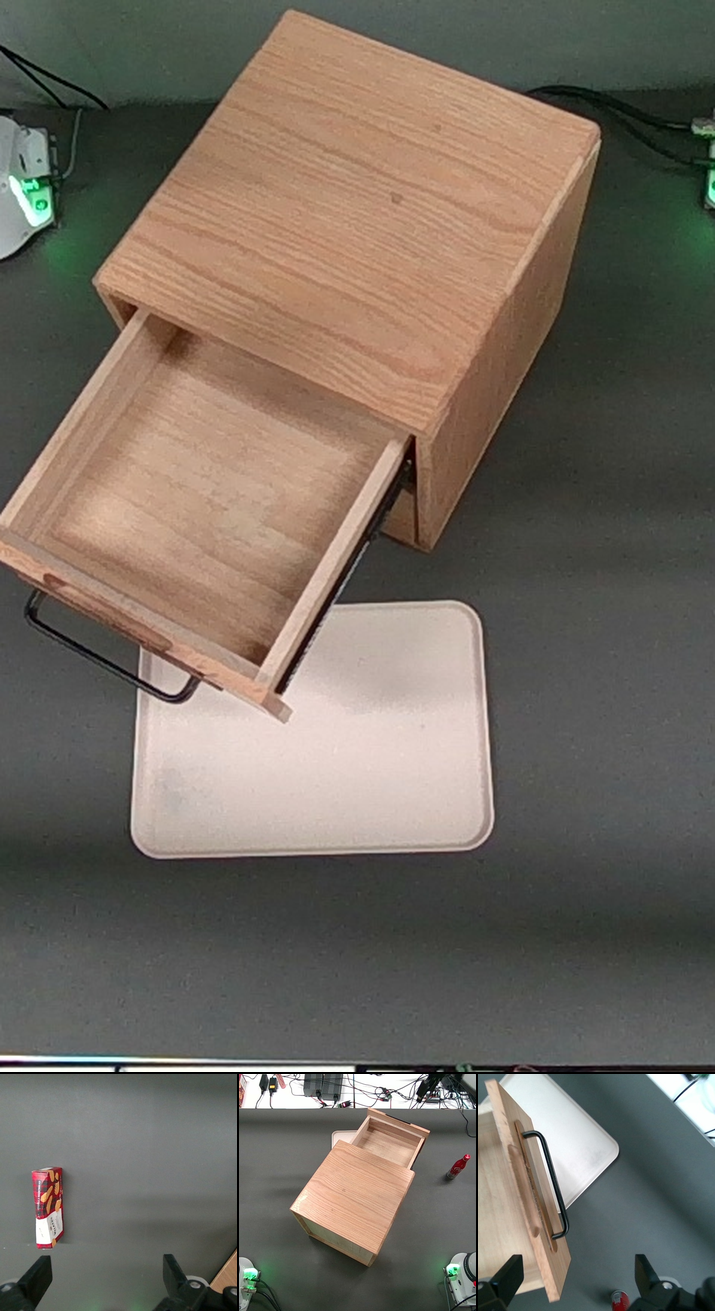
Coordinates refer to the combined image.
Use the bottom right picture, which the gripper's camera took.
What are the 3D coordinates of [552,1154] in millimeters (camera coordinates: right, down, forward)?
(-126, -108, 537)

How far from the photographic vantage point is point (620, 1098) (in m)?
0.53

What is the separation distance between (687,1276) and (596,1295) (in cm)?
27.3

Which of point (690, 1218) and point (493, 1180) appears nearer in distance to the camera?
point (493, 1180)

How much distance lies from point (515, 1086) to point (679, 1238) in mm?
635

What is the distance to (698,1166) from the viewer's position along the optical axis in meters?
0.54

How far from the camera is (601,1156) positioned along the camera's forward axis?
0.54 meters

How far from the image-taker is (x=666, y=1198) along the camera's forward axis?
54.4cm

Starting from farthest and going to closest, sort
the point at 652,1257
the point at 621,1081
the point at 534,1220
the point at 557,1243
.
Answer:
the point at 652,1257 > the point at 621,1081 > the point at 557,1243 > the point at 534,1220

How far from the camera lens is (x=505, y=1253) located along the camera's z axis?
343 mm

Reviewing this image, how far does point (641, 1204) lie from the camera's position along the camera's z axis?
0.55 meters

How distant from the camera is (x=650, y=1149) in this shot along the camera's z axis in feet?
1.75

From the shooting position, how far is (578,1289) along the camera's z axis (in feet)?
1.86

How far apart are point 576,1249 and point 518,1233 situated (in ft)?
0.82

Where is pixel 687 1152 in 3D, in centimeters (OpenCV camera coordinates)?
(25.2, -11.2, 53.4)

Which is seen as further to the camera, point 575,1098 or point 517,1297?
point 517,1297

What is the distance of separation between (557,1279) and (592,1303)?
1.219ft

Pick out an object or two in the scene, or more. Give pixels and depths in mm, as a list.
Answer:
- handle [554,1185]: 287 mm
